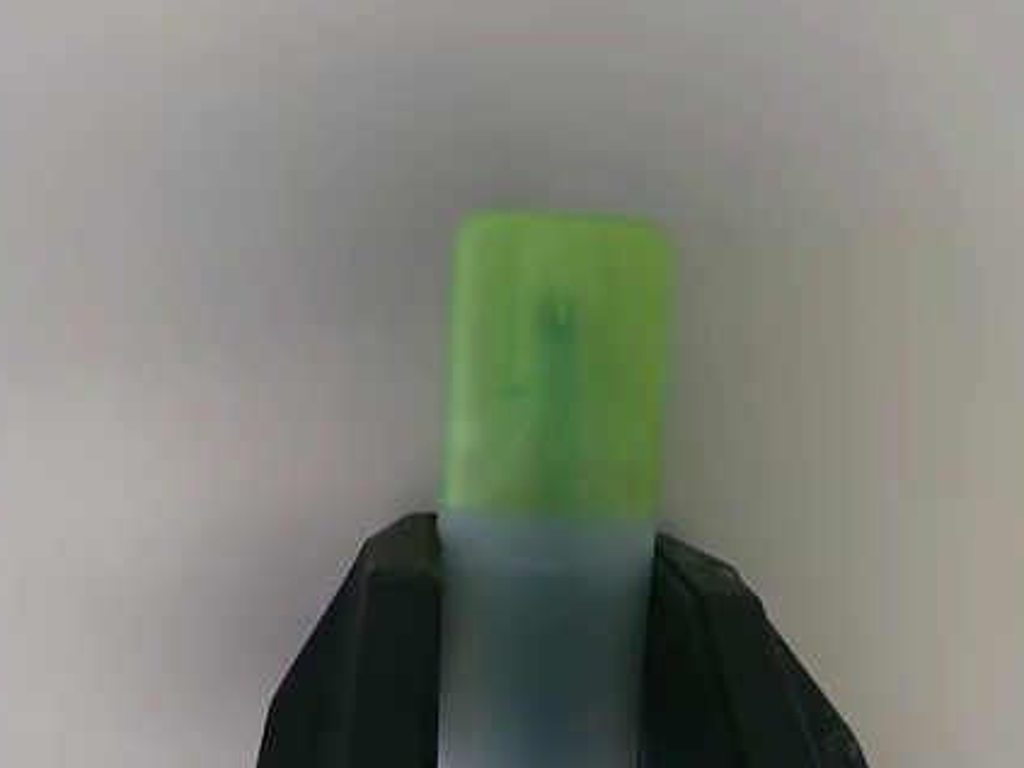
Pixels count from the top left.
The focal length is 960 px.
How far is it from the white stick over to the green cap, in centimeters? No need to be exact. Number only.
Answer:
4
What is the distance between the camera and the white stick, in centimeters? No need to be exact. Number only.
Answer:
11
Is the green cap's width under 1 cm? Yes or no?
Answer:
no
